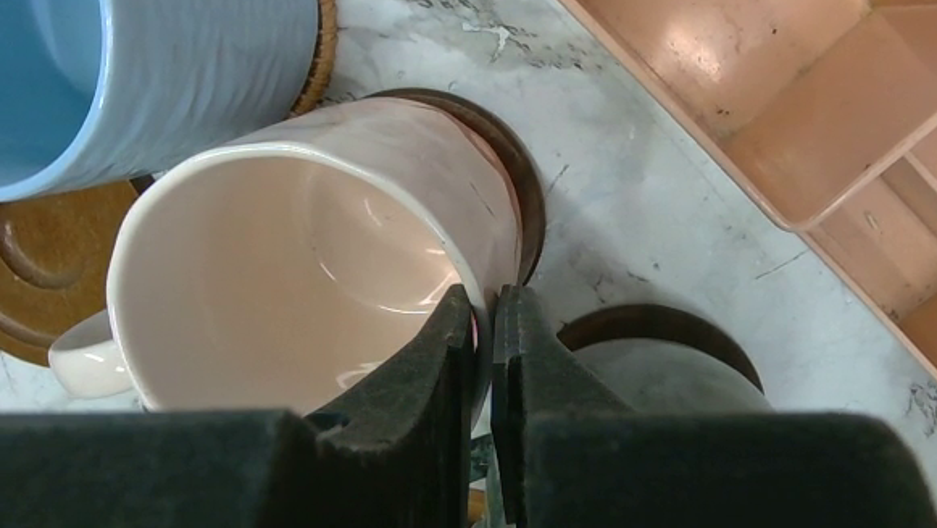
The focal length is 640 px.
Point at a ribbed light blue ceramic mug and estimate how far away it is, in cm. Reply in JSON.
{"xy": [158, 12], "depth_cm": 13.7}
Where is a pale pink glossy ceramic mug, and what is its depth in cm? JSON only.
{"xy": [295, 251], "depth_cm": 18.8}
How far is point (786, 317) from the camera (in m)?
0.223
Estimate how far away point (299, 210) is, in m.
0.185
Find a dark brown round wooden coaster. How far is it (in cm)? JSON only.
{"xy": [636, 320], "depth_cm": 22.5}
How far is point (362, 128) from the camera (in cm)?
14.3
